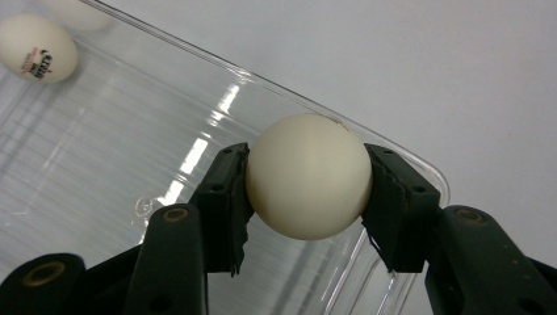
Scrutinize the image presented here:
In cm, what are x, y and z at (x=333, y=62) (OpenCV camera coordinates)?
(3.7, -6.6, 19.5)

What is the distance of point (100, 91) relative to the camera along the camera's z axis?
0.197 meters

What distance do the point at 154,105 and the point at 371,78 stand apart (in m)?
0.148

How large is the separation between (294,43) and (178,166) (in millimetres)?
115

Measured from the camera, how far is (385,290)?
0.171 meters

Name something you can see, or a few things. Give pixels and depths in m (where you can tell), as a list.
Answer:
- tray (99, 151): 0.190 m
- ball (306, 176)

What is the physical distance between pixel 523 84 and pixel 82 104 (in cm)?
29.9

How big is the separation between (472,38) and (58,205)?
30.0 cm

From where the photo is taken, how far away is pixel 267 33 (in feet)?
0.657

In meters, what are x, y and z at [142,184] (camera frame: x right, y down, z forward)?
(-0.089, 0.017, 0.185)

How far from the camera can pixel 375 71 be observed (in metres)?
0.193

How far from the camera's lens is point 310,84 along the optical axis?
0.633 feet

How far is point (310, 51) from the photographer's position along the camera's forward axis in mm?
197

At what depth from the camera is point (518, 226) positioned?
17.4cm

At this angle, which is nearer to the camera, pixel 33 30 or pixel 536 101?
pixel 33 30

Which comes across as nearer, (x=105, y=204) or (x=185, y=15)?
(x=105, y=204)

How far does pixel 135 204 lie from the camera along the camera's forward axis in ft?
0.602
